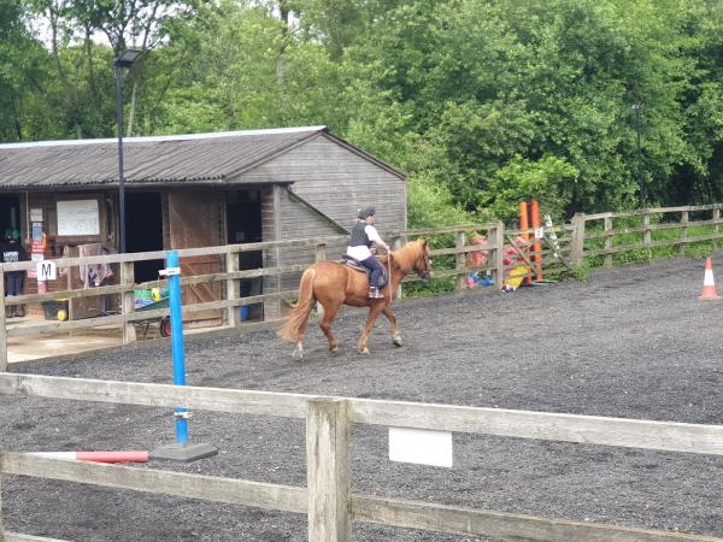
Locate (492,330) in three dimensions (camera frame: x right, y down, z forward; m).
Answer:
(1.90, 0.87, 16.58)

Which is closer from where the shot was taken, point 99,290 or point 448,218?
point 99,290

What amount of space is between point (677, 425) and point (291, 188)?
15.0 meters

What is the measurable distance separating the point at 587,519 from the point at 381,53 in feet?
79.8

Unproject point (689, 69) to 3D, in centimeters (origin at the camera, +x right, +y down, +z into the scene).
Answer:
(946, -581, 3288)

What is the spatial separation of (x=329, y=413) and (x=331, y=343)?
32.6ft

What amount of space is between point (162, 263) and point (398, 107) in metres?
9.01

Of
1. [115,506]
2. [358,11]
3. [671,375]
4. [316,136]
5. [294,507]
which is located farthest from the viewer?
[358,11]

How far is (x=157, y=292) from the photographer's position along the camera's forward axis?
1600 cm

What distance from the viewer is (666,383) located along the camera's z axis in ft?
38.6

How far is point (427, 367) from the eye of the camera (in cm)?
1323

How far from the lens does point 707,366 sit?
12805 mm

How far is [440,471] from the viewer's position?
8406mm

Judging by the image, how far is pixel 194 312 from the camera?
17953 millimetres

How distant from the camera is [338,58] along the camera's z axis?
35.8 m

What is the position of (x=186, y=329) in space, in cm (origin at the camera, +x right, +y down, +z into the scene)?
(-274, 91, 1786)

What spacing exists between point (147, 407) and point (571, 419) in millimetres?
7625

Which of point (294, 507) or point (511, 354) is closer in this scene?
point (294, 507)

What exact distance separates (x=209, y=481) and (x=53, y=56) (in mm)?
34677

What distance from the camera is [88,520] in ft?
24.0

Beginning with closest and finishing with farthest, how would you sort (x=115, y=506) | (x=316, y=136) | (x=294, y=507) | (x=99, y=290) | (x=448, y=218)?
1. (x=294, y=507)
2. (x=115, y=506)
3. (x=99, y=290)
4. (x=316, y=136)
5. (x=448, y=218)

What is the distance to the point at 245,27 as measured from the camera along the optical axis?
100 feet

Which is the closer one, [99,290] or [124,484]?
[124,484]
